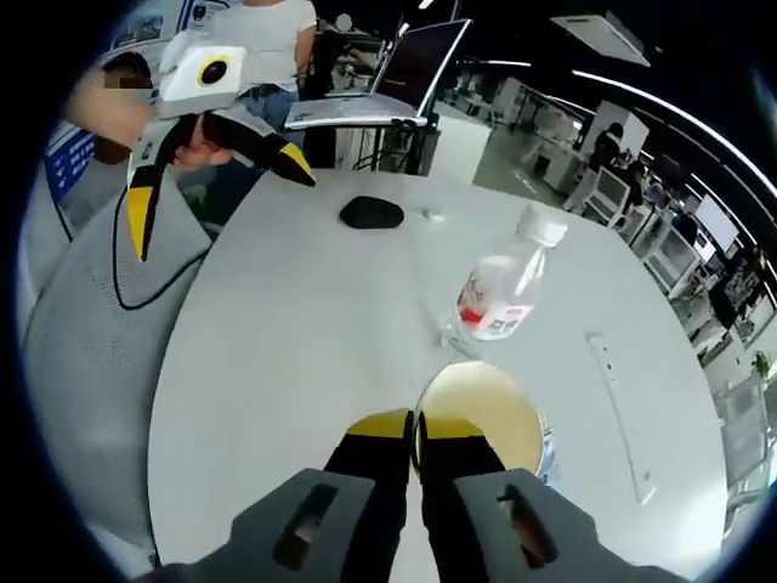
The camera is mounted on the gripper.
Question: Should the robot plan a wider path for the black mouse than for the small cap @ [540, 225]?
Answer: Yes

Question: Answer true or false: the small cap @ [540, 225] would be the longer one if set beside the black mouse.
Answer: False

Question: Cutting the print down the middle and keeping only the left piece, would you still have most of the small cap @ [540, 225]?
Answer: No

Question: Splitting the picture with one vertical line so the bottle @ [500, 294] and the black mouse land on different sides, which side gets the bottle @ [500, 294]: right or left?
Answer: Right

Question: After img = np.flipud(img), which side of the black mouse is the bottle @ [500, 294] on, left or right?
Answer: Right

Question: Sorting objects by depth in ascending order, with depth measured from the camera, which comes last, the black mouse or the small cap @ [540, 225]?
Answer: The black mouse

